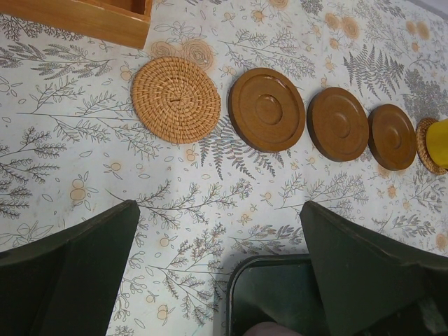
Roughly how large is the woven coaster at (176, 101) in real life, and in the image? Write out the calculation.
Actual size ≈ 9.8 cm
Edges: (143, 66), (208, 132)
Size in the image = √((208 - 143)² + (132 - 66)²) = 93 px
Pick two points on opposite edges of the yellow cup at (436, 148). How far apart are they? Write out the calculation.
Actual size ≈ 7.3 cm
Edges: (436, 122), (436, 164)
Size in the image = 164 - 122 = 42 px
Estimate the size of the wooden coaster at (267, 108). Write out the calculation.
Actual size ≈ 10.7 cm
Edges: (247, 71), (286, 149)
Size in the image = √((286 - 247)² + (149 - 71)²) = 87 px
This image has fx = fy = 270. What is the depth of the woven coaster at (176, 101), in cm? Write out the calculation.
Distance from the camera = focal length · actual size / size in the image = 270 · 9.8 / 93 = 28.5 cm
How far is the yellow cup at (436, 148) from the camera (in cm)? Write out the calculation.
Distance from the camera = focal length · actual size / size in the image = 270 · 7.3 / 42 = 46.9 cm
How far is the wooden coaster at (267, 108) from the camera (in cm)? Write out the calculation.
Distance from the camera = focal length · actual size / size in the image = 270 · 10.7 / 87 = 33.2 cm
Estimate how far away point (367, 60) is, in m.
0.455
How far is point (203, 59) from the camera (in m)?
0.325
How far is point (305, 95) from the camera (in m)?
0.384
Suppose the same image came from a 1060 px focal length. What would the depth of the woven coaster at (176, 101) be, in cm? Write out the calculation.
Distance from the camera = focal length · actual size / size in the image = 1060 · 9.8 / 93 = 111.7 cm
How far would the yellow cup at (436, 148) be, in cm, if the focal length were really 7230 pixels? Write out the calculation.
Distance from the camera = focal length · actual size / size in the image = 7230 · 7.3 / 42 = 1256.6 cm
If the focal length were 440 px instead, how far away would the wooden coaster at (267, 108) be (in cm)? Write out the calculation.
Distance from the camera = focal length · actual size / size in the image = 440 · 10.7 / 87 = 54.1 cm
